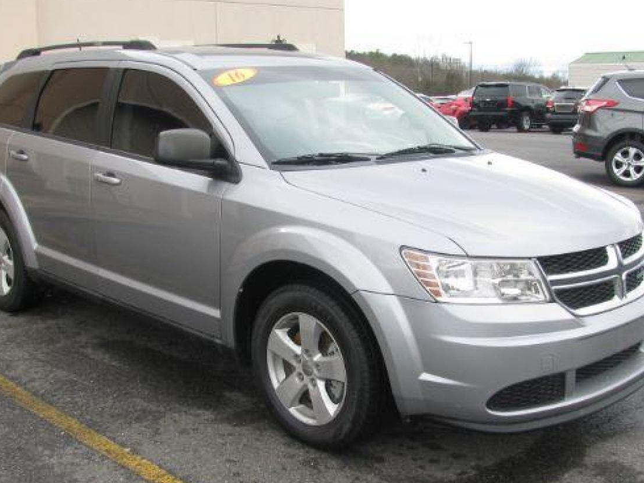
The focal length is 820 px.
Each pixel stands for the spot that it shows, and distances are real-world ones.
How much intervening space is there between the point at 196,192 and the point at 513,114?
2650 centimetres

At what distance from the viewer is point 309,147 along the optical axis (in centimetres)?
423

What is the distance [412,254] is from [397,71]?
202ft

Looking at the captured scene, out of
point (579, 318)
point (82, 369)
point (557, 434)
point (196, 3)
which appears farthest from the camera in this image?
point (196, 3)

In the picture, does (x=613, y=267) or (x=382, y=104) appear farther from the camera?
(x=382, y=104)

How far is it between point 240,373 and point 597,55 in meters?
72.9

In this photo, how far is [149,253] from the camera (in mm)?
4453

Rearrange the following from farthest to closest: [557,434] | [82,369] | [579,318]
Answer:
[82,369]
[557,434]
[579,318]

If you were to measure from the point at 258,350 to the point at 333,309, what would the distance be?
1.92ft

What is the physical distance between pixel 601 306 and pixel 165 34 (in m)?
12.0

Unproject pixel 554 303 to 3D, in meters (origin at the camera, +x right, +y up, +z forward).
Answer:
(0.95, -0.25, 3.36)

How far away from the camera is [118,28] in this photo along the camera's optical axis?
44.8 feet

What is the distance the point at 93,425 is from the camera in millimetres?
4039

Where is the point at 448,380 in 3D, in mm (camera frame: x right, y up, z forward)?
(506, -556, 3276)

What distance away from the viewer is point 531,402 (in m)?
3.37

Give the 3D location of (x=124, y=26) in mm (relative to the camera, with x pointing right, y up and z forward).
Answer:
(-3270, 3562, 13701)

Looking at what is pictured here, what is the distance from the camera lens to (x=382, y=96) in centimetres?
502

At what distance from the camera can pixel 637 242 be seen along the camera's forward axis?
12.9 ft

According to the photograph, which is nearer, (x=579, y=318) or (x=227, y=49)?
(x=579, y=318)

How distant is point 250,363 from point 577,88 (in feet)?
91.9

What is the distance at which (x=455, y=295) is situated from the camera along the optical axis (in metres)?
3.29

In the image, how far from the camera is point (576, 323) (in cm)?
338

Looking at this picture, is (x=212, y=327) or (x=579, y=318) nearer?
(x=579, y=318)
